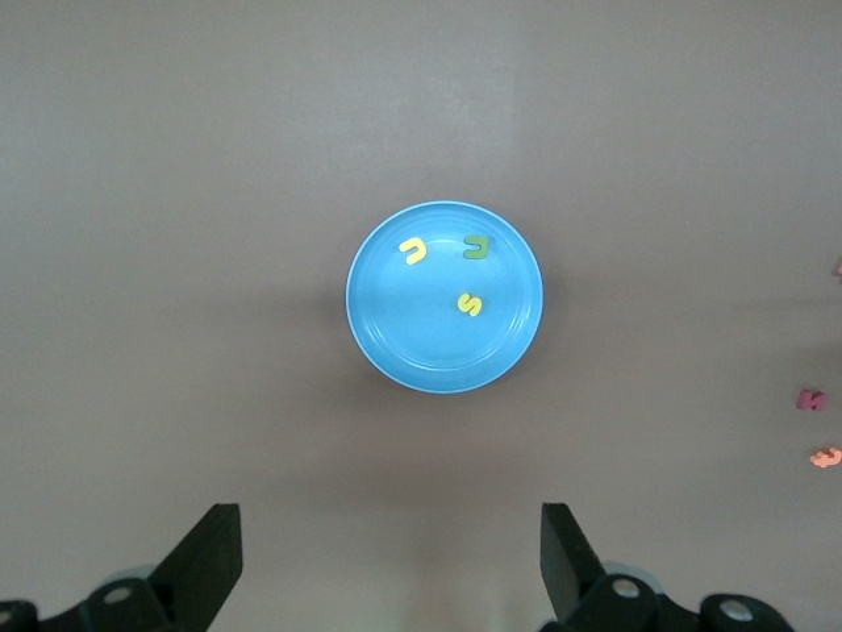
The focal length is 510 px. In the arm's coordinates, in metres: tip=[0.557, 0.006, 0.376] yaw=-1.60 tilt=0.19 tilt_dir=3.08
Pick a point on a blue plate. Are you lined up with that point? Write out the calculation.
Blue plate: pixel (408, 340)
Where the gripper would land: (416, 281)
Error right in the picture: about -0.010 m
Error up in the picture: about -0.062 m
Picture right, in the arm's axes = (cos(yaw), sin(yaw)) = (cos(-1.60), sin(-1.60)) = (-0.029, -1.000)
Picture up, in the arm's axes = (-sin(yaw), cos(yaw)) = (1.000, -0.029)
Move = error right * picture right + error up * picture up = -0.010 * (-0.029, -1.000) + (-0.062) * (1.000, -0.029) = (-0.062, 0.012) m
New position = tip + move = (0.557, 0.006) + (-0.062, 0.012) = (0.495, 0.018) m
Length of the move = sqrt((-0.062)^2 + 0.012^2) = 0.063 m
Lined up (within 0.02 m)? 0.063 >= 0.02, so no
